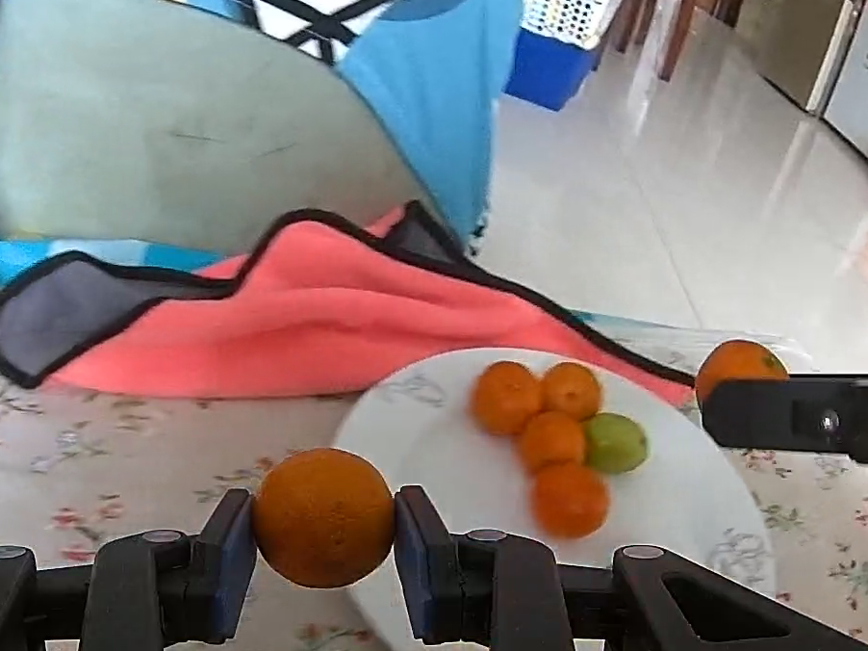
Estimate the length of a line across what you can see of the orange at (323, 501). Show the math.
Real size ≈ 2.8 cm
Edges: (323, 448), (323, 588)
Size in the image = 588 - 448 = 140 px
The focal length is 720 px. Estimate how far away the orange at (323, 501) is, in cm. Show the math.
Distance from the camera = focal length * real size / size in the image = 720 * 2.8 / 140 = 14.4 cm
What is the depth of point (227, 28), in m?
0.355
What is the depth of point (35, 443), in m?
0.291
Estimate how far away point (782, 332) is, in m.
1.099
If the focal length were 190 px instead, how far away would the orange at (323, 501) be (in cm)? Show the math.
Distance from the camera = focal length * real size / size in the image = 190 * 2.8 / 140 = 3.8 cm
